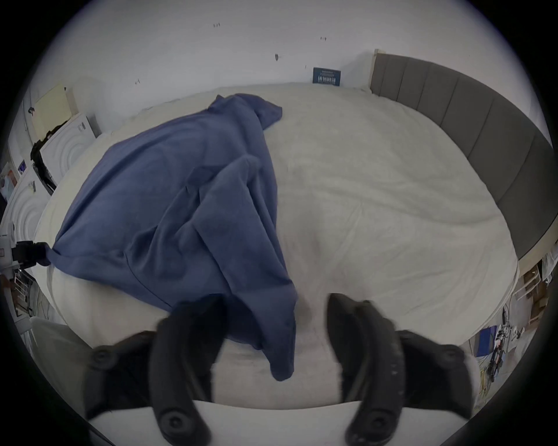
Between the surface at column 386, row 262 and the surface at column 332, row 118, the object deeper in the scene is the surface at column 332, row 118.
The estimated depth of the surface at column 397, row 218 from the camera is 0.158 m.
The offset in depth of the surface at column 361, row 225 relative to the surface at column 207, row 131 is -0.108 m.
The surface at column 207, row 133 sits 0.258 m from the camera.
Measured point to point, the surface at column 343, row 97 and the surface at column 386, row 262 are 0.605 m apart.
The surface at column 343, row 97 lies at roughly 0.457 m from the camera.
